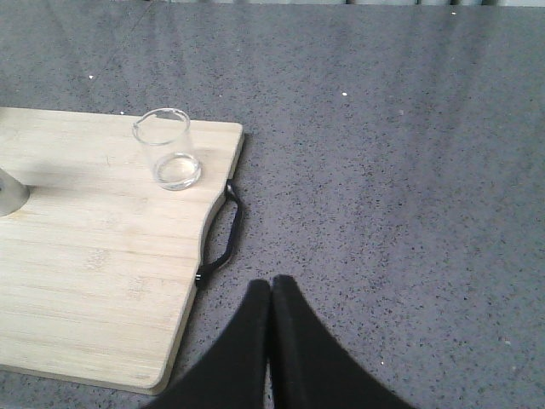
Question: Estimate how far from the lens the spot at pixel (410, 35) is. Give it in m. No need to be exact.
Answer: 0.60 meters

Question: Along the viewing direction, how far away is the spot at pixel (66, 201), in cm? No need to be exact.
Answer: 39 centimeters

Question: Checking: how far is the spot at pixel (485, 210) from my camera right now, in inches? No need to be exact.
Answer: 15 inches

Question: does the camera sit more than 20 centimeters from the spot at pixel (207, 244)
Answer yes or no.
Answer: yes

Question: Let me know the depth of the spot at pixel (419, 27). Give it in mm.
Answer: 611 millimeters

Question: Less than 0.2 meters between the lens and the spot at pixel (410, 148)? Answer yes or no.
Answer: no

